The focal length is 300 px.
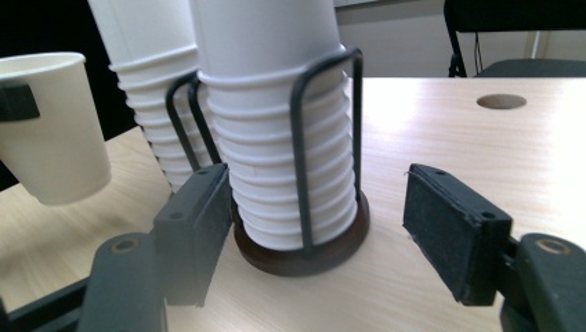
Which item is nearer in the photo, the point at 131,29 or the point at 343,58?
the point at 343,58

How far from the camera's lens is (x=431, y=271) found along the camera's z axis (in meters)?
0.186

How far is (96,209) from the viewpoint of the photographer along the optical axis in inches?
13.07

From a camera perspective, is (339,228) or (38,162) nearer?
(339,228)

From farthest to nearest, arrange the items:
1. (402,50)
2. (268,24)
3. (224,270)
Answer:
(402,50)
(224,270)
(268,24)

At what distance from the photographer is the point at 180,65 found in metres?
0.207

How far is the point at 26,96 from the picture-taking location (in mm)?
199

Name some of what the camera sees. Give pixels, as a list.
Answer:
- wire holder (304, 234)

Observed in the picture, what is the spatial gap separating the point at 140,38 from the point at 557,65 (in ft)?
4.140

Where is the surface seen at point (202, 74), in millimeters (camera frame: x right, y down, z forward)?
(-50, -51, 167)

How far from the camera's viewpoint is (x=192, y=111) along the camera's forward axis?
192mm

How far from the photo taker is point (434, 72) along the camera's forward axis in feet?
4.831

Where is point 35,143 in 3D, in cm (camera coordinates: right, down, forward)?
(-19.0, -1.6, 22.0)

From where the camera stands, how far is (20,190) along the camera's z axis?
42.0 centimetres

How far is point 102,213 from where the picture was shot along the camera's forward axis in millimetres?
321

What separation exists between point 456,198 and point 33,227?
16.29 inches

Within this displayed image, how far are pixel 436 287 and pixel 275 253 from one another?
4.02 inches

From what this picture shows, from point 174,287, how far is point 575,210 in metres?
0.256
